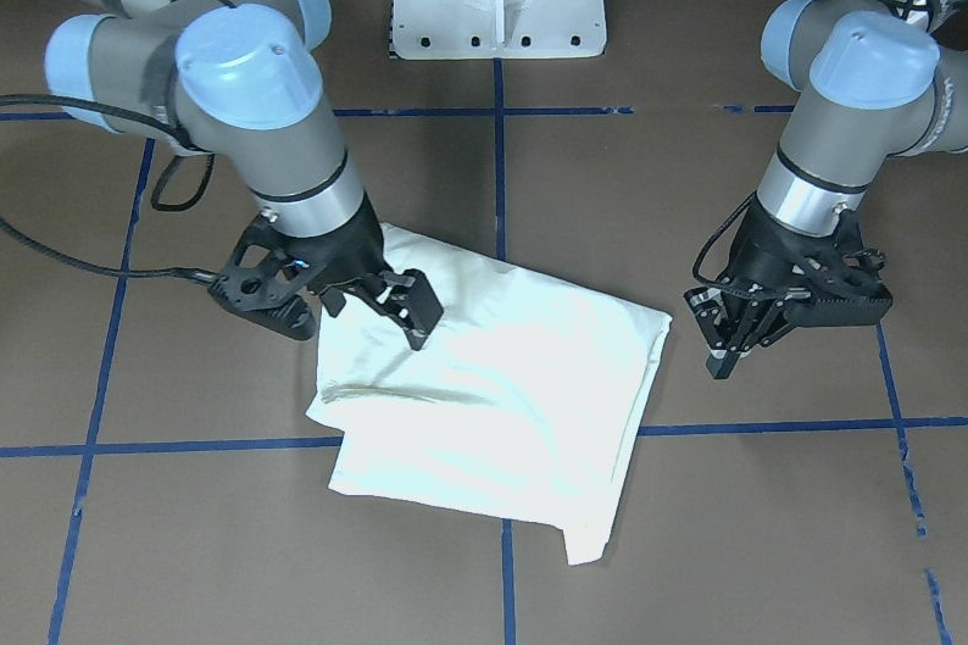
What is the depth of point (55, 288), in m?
0.88
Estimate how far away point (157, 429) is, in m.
0.82
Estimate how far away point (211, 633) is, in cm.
74.8
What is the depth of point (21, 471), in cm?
79.9
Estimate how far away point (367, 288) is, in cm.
69.6
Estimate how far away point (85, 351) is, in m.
0.85
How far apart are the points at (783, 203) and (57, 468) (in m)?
0.71
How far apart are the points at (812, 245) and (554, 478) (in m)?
0.32
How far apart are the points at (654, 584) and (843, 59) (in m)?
0.48
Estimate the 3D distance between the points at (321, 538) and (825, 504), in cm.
48.3
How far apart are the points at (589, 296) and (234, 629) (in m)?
0.46
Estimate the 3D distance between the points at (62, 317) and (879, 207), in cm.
89.2
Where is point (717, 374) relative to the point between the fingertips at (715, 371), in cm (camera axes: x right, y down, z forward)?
-0.1, 0.3, -1.5
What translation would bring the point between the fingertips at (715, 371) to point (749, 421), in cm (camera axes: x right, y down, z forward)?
4.6, 5.4, 6.3
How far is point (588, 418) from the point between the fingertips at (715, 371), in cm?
13.0
